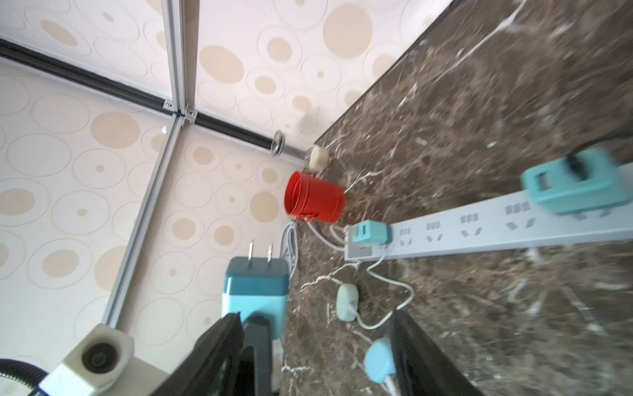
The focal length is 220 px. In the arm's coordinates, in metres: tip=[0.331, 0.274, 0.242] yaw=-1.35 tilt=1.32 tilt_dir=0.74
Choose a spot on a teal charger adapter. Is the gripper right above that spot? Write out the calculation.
Teal charger adapter: pixel (577, 183)
Going straight down, the gripper lands at: (556, 333)
Error right in the picture: about 0.069 m
Error up in the picture: about 0.076 m
Picture right, in the arm's axes = (cos(yaw), sin(yaw)) = (cos(-1.35), sin(-1.35)) = (0.219, -0.976)
Picture up, in the arm's axes = (-sin(yaw), cos(yaw)) = (0.976, 0.219)
Move = error right * picture right + error up * picture up = 0.069 * (0.219, -0.976) + 0.076 * (0.976, 0.219) = (0.089, -0.051) m
Target = tip + move = (0.331, 0.274) + (0.089, -0.051) = (0.420, 0.223) m
Distance to move = sqrt(0.089^2 + (-0.051)^2) = 0.103 m
Lined up (within 0.02 m)? 0.103 >= 0.02, so no
